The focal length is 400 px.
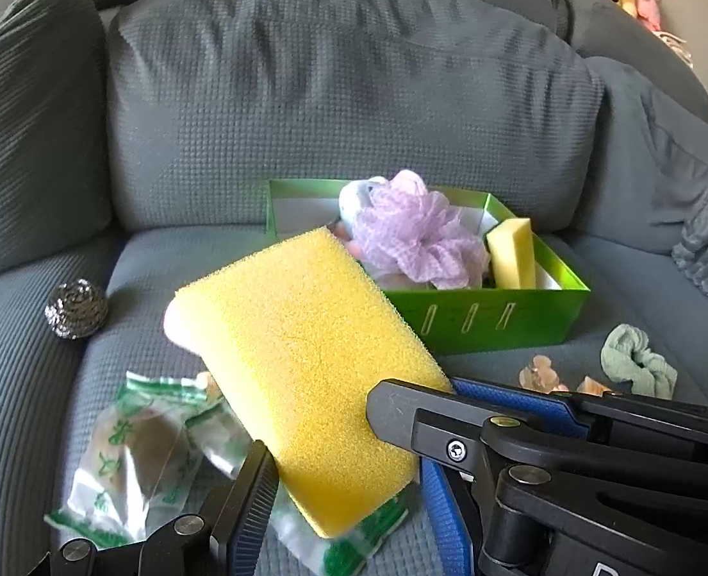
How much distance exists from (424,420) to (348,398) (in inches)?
1.10

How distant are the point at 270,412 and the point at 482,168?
435mm

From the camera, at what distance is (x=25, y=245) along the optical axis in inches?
13.08

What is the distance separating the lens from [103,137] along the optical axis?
362mm

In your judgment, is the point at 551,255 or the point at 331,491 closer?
the point at 331,491

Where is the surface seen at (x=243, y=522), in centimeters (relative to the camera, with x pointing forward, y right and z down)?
(7.1, -2.4, 4.9)

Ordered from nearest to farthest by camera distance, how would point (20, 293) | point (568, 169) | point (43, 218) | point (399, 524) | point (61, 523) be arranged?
point (61, 523) < point (399, 524) < point (20, 293) < point (43, 218) < point (568, 169)

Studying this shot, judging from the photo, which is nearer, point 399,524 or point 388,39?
point 399,524

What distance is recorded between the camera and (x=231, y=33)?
330 mm

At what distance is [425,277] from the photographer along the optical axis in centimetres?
27.4

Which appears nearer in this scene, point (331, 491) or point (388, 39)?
point (331, 491)

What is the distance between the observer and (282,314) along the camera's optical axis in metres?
0.121

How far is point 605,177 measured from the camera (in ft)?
1.868

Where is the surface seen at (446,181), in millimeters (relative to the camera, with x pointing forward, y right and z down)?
(455, 109, -130)

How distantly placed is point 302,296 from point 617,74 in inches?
27.44

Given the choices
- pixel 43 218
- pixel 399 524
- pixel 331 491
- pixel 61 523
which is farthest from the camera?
pixel 43 218

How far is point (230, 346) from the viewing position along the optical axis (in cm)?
11.2

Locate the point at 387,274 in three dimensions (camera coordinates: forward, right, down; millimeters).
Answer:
(288, 25, -10)

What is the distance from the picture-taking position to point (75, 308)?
284mm

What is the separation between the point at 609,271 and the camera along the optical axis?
57.5cm

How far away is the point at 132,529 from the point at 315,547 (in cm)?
9.8

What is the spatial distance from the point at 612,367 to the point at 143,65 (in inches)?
21.85

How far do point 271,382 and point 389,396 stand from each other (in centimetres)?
3.4
